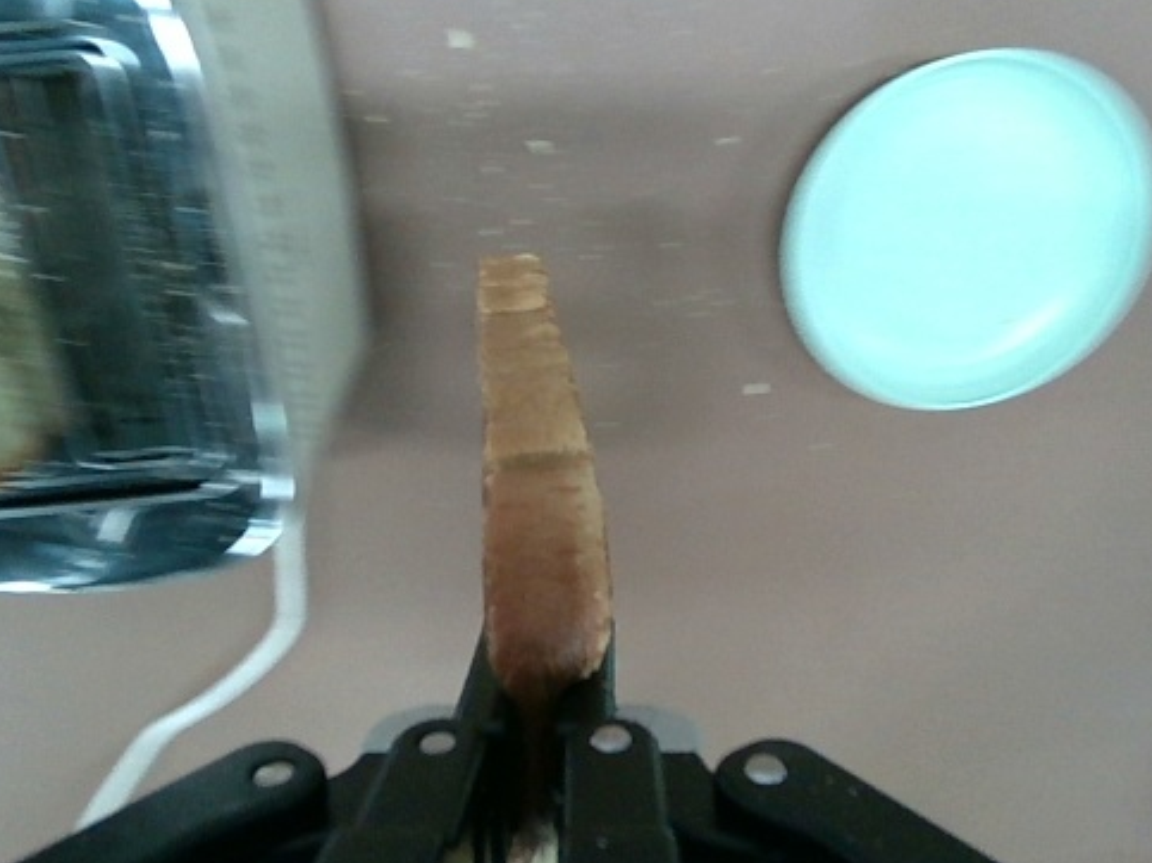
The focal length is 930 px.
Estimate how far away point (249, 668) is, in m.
0.58
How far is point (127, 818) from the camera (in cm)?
10.1
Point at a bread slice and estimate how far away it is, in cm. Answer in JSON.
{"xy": [542, 477], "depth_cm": 14.2}
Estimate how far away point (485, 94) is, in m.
0.47
